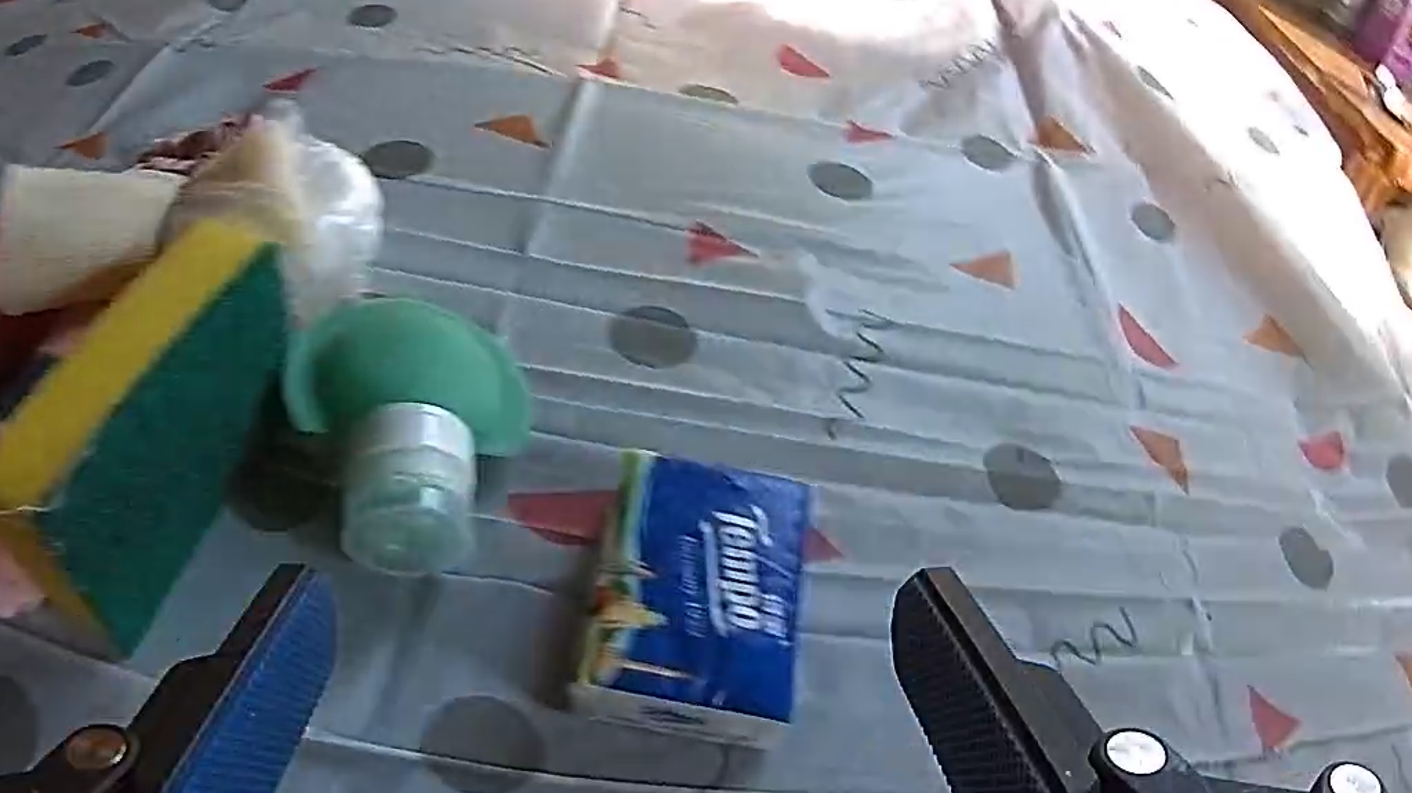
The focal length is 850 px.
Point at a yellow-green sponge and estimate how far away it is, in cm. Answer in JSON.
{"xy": [108, 473], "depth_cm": 16.8}
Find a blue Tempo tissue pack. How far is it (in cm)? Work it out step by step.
Position in the image: (699, 578)
Opposite edges: (598, 579), (798, 619)
Apparent size = sqrt((798 - 598)^2 + (619 - 579)^2) = 204 px
True size: about 5.2 cm
Depth = focal length * true size / apparent size = 850 * 5.2 / 204 = 21.7 cm
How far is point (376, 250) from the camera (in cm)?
31.9
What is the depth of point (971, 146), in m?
0.42
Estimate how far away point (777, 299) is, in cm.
32.2
